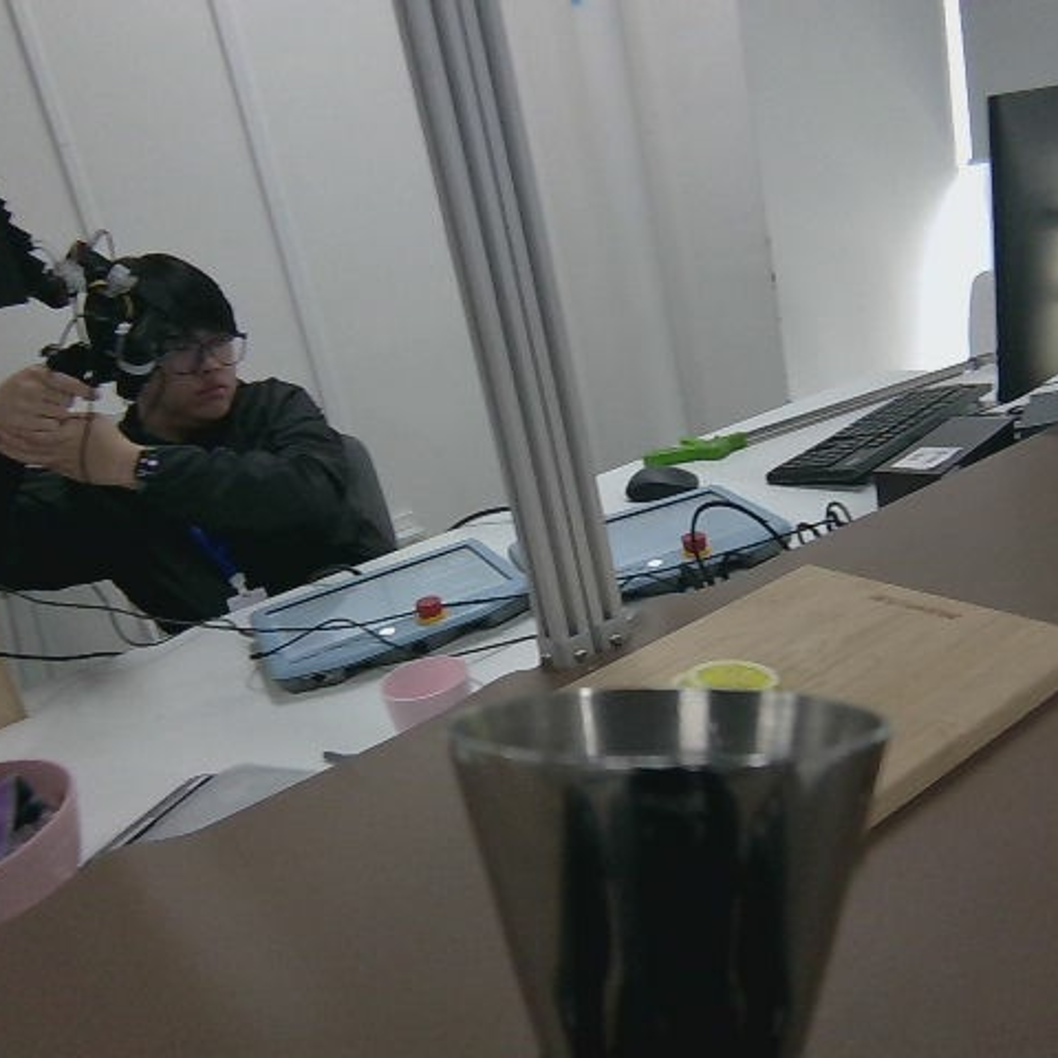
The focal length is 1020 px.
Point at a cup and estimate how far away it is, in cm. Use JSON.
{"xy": [666, 832], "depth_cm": 11.9}
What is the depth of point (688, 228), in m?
2.763
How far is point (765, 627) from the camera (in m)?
0.731
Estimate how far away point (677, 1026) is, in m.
0.126
